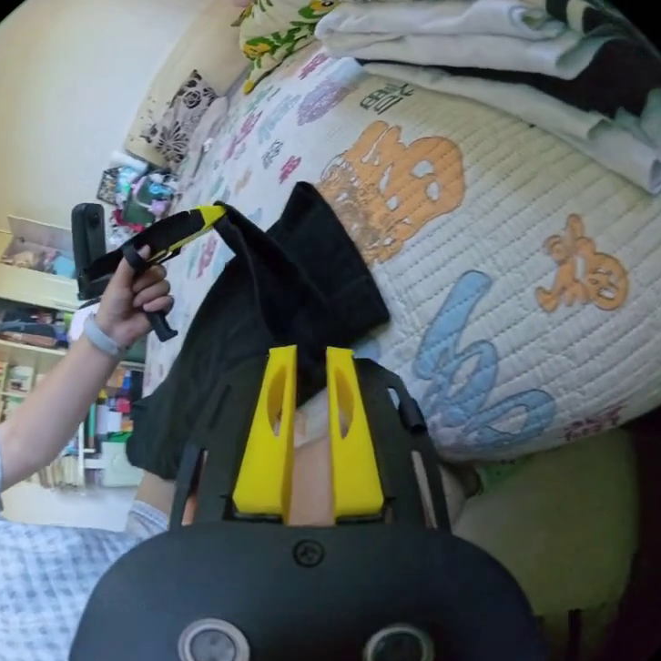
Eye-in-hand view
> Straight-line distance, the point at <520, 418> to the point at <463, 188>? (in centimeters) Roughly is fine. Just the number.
18
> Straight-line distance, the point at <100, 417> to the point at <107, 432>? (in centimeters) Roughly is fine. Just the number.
20
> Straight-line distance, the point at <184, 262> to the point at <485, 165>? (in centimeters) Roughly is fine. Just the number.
88
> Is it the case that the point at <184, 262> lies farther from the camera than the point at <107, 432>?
No.
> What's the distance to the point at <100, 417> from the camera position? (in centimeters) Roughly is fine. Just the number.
203
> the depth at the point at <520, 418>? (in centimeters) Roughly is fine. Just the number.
15
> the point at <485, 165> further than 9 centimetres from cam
Yes.
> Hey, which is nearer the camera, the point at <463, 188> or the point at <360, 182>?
point at <463, 188>
